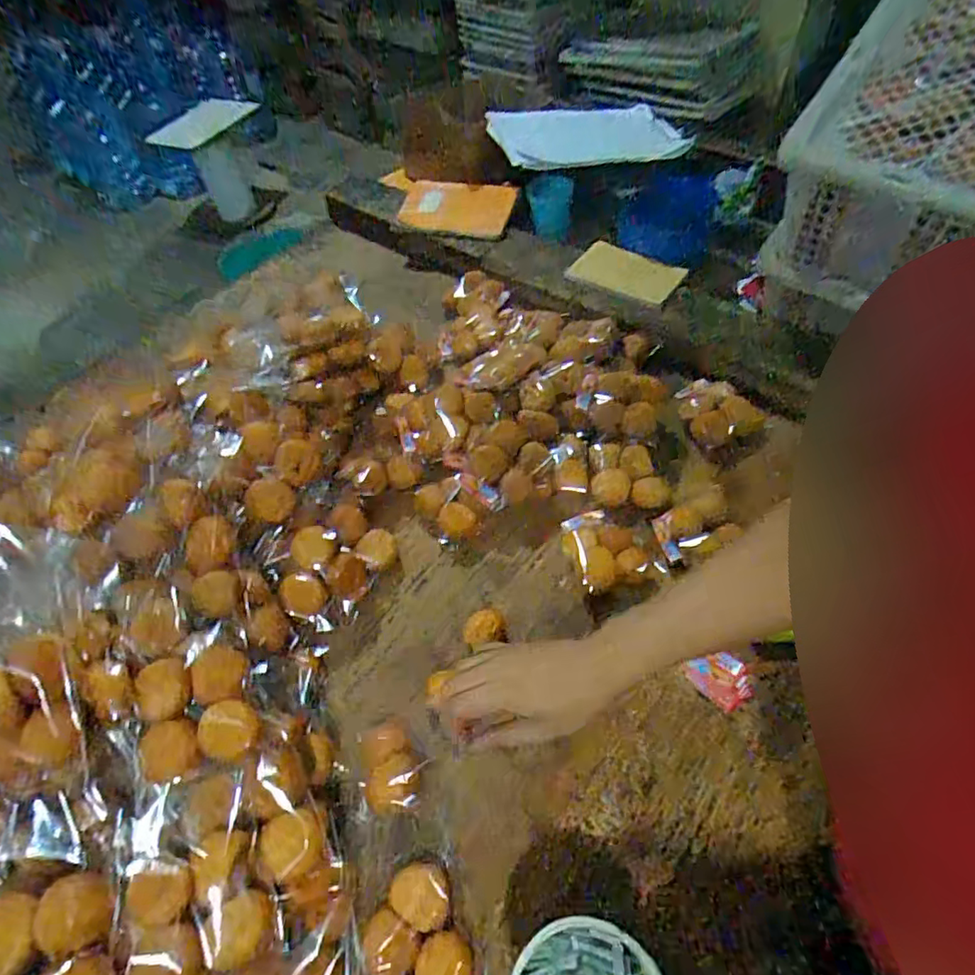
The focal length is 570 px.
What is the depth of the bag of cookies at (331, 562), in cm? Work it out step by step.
Opposite edges: (290, 617), (382, 528)
True size ~ 14.9 cm
Size in pixels = sqrt((382 - 290)**2 + (617 - 528)**2) = 128 px
Distance = focal length * true size / size in pixels = 570 * 14.9 / 128 = 66.4 cm
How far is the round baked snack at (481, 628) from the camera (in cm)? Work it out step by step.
Opposite edges: (462, 629), (506, 629)
True size ~ 4.9 cm
Size in pixels = 506 - 462 = 44 px
Distance = focal length * true size / size in pixels = 570 * 4.9 / 44 = 63.5 cm
